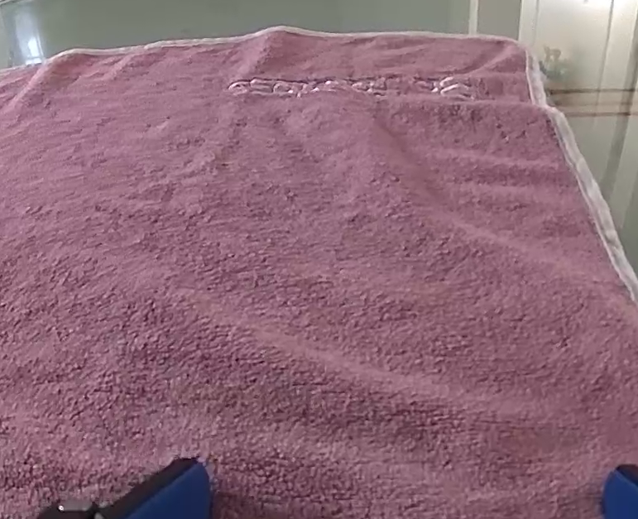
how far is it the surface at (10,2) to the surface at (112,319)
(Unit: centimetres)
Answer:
approx. 61.3 cm
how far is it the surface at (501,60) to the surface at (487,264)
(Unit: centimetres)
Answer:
approx. 17.7 cm
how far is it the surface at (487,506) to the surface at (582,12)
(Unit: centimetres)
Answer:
approx. 41.4 cm
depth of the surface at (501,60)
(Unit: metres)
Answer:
approx. 0.324 m
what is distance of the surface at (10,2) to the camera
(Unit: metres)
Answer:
approx. 0.622 m
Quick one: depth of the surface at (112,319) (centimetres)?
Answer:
approx. 19.9 cm
